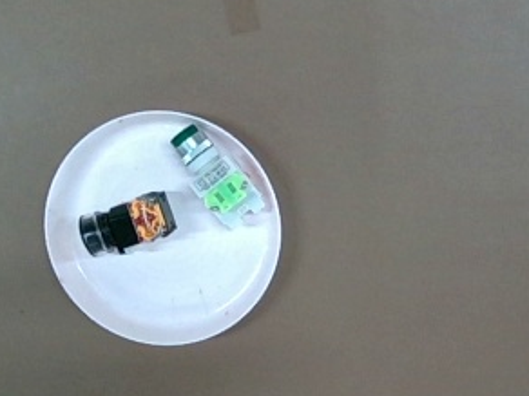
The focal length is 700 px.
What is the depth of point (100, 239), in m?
0.536
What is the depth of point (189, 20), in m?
0.537
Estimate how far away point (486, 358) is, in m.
0.572
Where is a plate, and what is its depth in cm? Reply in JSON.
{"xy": [176, 290], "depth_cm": 56.9}
